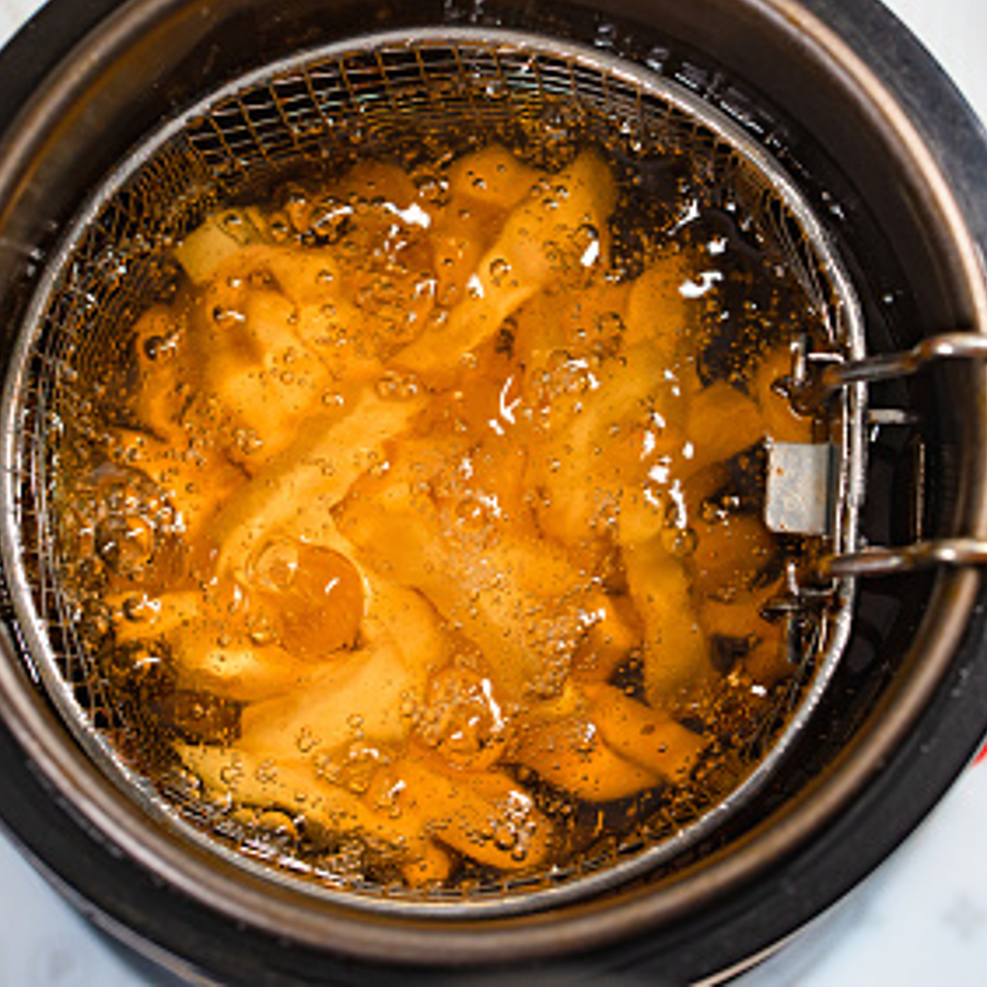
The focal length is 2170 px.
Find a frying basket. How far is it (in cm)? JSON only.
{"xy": [264, 162], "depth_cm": 40.7}
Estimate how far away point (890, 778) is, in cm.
33.0
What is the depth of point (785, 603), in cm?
39.0
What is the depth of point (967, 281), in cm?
33.9
